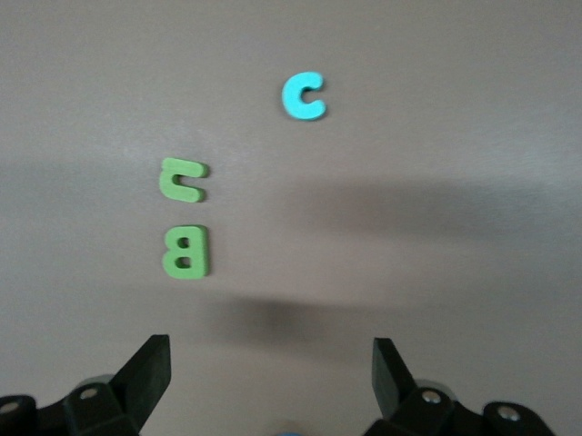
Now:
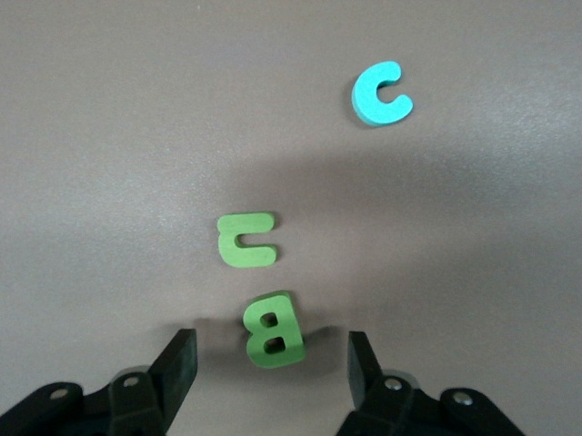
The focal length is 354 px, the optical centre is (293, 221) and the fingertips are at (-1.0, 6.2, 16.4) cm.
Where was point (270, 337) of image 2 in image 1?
[182, 255]
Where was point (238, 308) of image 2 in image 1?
[164, 228]
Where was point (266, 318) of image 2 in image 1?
[182, 241]
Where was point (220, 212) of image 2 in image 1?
[168, 154]
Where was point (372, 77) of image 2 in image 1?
[298, 82]
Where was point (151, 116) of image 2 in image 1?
[134, 70]
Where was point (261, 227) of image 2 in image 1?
[193, 173]
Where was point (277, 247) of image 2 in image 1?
[202, 191]
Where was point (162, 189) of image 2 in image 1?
[130, 127]
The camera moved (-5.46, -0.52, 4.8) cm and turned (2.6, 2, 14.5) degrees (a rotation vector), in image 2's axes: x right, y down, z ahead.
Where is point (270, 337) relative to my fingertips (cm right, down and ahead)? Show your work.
In image 1: (182, 255)
Lens distortion: small
Without the rotation = (182, 255) rotated by (-2.6, -2, -14.5) degrees = (182, 300)
Shift in x = 182 - 270 = -88 px
Pixels from centre = 182 - 293 = -111 px
Depth = (focal length · move right - pixels from centre · move ahead) / shift = (354 · (-5.46) - (-111) · 4.8) / (-88) = (-1932.84 - (-532.8)) / (-88) = -1400.04 / (-88) = 15.9 cm
Right of the camera = (x - centre x) · depth / focal length = (270 - 293) · 15.9 / 354 = -1.0 cm
Down from the camera = (y - centre y) · depth / focal length = (337 - 221) · 15.9 / 354 = 5.2 cm
Offset = (right, down, depth) - fingertips = (-1.0, 5.2, 15.9) - (-1.0, 6.2, 16.4) = (0.0, -1.0, -0.5) cm
Between the fingers? maybe
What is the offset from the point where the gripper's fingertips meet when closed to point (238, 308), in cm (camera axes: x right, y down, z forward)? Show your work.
In image 1: (164, 228)
Lens distortion: small
Without the rotation = (164, 228) rotated by (-2.6, -2, -14.5) degrees = (157, 278)
Shift in x = 157 - 238 = -81 px
Pixels from centre = 157 - 293 = -136 px
Depth = (focal length · move right - pixels from centre · move ahead) / shift = (354 · (-5.46) - (-136) · 4.8) / (-81) = (-1932.84 - (-652.8)) / (-81) = -1280.04 / (-81) = 15.8 cm
Right of the camera = (x - centre x) · depth / focal length = (238 - 293) · 15.8 / 354 = -2.5 cm
Down from the camera = (y - centre y) · depth / focal length = (308 - 221) · 15.8 / 354 = 3.9 cm
Offset = (right, down, depth) - fingertips = (-2.5, 3.9, 15.8) - (-1.0, 6.2, 16.4) = (-1.5, -2.3, -0.6) cm
Between the fingers? no
